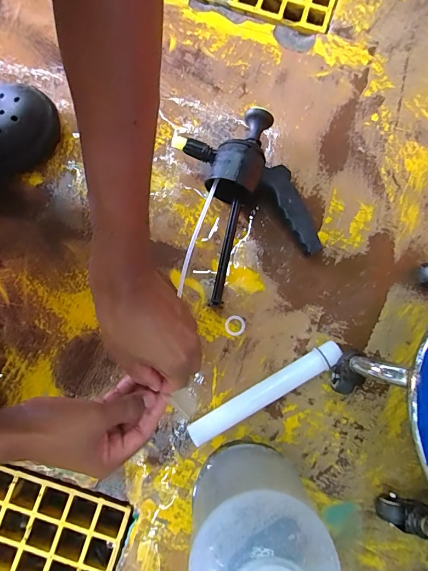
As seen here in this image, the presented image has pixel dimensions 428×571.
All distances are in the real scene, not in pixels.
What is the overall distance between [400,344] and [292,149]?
0.314 metres

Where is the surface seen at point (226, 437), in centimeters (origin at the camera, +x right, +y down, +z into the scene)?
(1.6, 19.4, 46.9)

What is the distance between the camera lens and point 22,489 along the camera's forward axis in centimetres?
49.0

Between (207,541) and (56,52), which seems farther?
(56,52)

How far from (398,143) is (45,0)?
590 mm

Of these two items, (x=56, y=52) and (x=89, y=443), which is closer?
(x=89, y=443)

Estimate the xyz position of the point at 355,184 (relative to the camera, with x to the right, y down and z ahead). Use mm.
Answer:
(205, -146, 534)

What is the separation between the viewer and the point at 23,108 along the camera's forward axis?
47.5 centimetres

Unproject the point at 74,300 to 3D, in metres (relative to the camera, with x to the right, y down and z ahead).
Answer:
(-0.188, 0.020, 0.495)

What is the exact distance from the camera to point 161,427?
0.472 m

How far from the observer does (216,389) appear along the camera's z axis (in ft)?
1.575

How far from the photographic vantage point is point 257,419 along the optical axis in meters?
0.475

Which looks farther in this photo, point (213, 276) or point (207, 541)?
point (213, 276)

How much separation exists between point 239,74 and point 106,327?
0.469m

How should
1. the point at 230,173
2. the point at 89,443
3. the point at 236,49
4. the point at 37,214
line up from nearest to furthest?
the point at 89,443 → the point at 230,173 → the point at 37,214 → the point at 236,49

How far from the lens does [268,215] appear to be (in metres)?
0.510

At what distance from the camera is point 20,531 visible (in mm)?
470

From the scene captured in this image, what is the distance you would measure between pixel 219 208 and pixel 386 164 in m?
0.255

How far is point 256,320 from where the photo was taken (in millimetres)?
496

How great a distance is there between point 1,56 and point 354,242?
59.4cm

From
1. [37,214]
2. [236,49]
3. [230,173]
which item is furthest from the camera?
[236,49]

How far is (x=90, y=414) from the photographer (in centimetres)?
31.1

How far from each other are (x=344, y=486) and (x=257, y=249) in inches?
12.73
